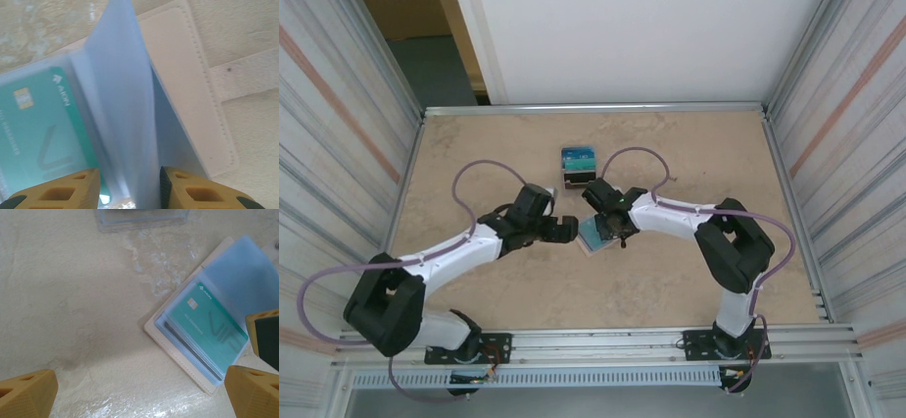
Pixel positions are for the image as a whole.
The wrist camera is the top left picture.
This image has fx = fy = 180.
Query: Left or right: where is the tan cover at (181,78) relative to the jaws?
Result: right
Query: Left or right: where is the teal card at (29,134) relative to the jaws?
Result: left
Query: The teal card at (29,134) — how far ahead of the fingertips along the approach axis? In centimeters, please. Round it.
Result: 2 cm
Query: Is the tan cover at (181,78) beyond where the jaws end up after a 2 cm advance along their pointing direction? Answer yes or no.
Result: yes
